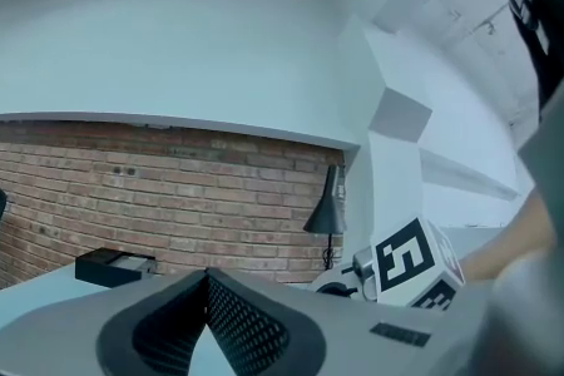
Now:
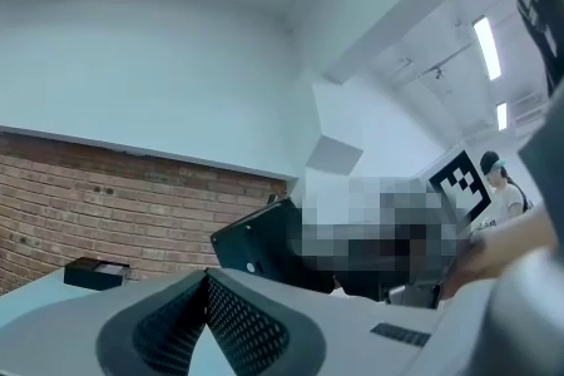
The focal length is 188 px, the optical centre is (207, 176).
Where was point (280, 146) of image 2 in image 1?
[333, 106]
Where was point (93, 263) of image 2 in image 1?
[111, 256]
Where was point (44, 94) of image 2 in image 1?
[56, 75]
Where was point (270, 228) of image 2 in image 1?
moved
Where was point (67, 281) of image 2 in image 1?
[77, 276]
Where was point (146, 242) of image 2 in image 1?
[174, 230]
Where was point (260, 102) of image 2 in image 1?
[302, 56]
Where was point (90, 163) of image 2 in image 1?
[109, 142]
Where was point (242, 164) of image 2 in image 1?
[289, 129]
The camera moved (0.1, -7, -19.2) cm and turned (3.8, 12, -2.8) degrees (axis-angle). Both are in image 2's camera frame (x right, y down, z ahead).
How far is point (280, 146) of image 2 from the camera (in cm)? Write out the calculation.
In image 1: (333, 106)
Lens distortion: too large to triangulate
Estimated depth ≈ 110.3 cm
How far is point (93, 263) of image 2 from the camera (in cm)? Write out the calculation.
In image 1: (111, 256)
Lens distortion: too large to triangulate
Estimated depth ≈ 74.1 cm
